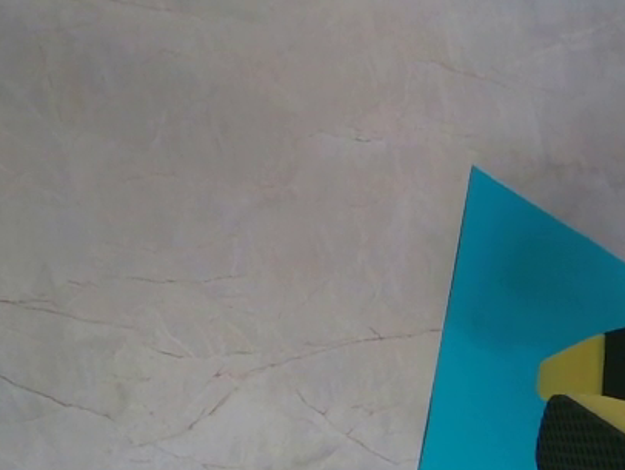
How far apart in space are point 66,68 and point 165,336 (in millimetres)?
89

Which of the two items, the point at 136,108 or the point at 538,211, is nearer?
the point at 136,108

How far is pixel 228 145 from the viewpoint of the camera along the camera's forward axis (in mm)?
209

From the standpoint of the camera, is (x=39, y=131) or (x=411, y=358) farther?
(x=411, y=358)

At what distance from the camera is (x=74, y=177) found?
0.174 m

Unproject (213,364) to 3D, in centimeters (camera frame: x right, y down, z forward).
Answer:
(-3.3, 4.3, 20.2)

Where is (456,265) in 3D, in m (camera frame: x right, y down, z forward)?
(0.064, 0.013, 0.285)

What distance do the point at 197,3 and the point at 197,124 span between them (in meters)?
0.043

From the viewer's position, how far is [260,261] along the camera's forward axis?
0.709ft

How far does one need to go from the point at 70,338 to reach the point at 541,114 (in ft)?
0.883

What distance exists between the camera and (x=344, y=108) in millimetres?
245

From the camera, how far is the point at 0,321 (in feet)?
0.523

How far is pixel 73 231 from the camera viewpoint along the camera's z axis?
0.173 meters

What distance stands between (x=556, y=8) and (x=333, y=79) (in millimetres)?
182

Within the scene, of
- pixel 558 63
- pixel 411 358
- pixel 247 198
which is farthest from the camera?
pixel 558 63

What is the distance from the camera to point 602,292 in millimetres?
364

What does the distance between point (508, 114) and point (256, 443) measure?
206mm

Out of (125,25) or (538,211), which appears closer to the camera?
(125,25)

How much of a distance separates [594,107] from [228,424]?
291 mm

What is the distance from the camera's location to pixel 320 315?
0.233 m

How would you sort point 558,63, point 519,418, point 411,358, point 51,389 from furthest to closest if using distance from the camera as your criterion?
point 558,63 → point 519,418 → point 411,358 → point 51,389

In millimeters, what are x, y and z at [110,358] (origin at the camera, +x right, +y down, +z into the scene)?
(-61, 37, 179)

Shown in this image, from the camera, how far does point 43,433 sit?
0.166 metres
